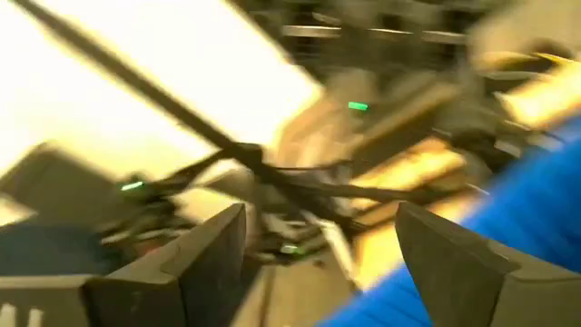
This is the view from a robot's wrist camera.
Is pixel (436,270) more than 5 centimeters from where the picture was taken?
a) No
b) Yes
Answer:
b
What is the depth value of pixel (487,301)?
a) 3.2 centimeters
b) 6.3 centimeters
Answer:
b
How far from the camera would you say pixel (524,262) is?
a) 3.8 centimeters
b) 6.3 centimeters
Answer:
b
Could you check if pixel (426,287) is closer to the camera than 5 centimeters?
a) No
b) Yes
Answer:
a
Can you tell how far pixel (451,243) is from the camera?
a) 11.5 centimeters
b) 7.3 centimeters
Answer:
b
